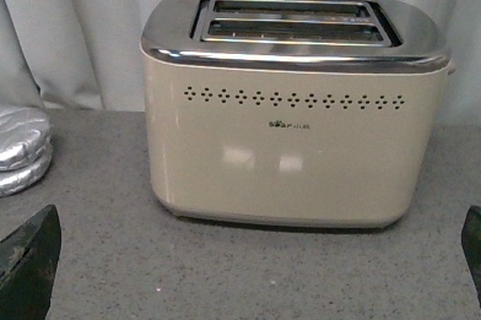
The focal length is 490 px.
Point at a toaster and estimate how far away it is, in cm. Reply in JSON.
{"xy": [296, 117], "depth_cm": 38.7}
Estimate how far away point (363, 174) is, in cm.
41.4
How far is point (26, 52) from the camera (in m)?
0.60
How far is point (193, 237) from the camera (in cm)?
45.4
